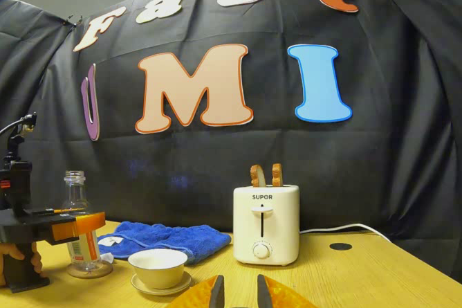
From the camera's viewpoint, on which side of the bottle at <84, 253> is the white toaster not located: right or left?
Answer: left
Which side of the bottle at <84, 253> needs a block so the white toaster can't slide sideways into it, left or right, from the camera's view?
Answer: right
